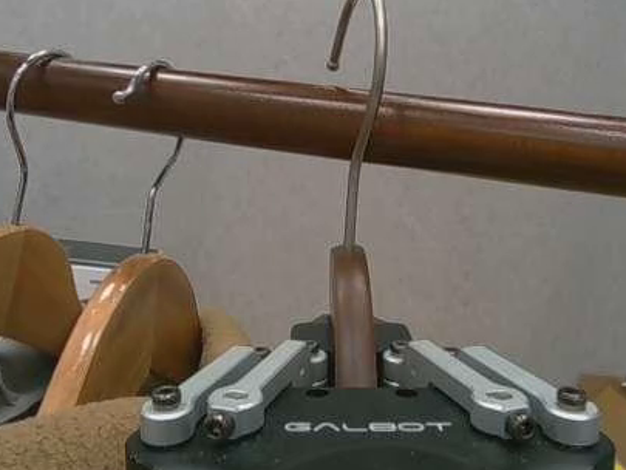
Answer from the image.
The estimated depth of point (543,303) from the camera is 109.1 cm.
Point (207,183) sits 102.4 cm from the camera.
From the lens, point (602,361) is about 112.0 cm away.
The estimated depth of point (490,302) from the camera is 108.9 cm.
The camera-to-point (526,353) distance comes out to 111.6 cm.
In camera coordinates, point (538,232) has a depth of 106.9 cm.
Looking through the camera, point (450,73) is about 102.3 cm away.
